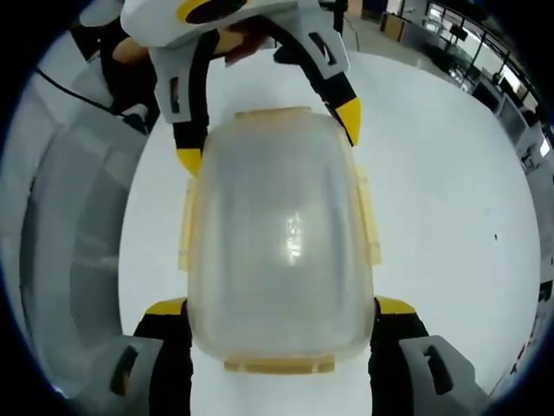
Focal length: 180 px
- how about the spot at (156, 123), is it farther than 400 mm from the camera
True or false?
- False
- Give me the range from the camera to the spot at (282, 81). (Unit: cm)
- The spot at (282, 81) sits about 25.3 cm away.
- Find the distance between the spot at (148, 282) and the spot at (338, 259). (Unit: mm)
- Close to 204 mm.
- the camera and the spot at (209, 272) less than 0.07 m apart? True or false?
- False
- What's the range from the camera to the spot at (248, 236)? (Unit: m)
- Close to 0.112 m.
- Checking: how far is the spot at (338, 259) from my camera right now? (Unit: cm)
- About 10.3 cm from the camera.
